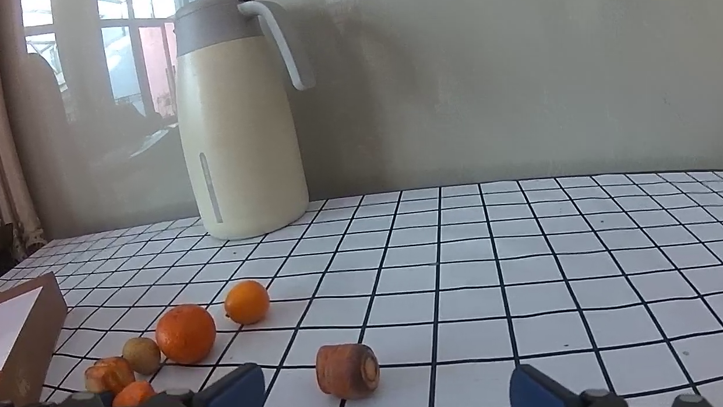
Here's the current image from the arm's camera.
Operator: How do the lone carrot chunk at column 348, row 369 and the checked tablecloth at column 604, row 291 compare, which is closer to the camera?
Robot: The lone carrot chunk.
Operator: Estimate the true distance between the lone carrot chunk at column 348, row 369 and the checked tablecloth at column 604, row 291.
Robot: 18 cm.
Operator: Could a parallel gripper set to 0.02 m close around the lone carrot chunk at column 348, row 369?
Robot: No.
